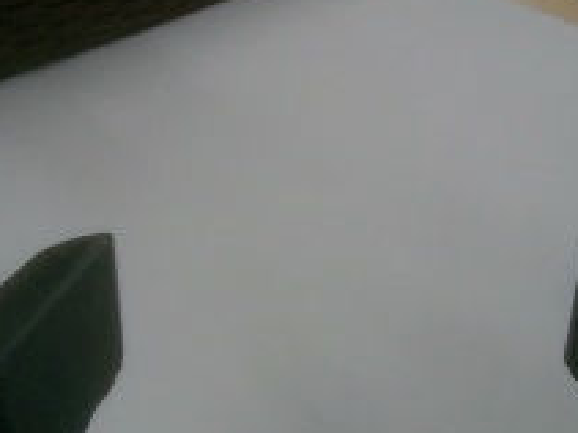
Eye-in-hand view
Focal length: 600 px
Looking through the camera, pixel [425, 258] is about 27.2 centimetres away.
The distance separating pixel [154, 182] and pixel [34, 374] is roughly 24.9 centimetres.
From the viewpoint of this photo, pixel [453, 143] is 33.4 centimetres away.
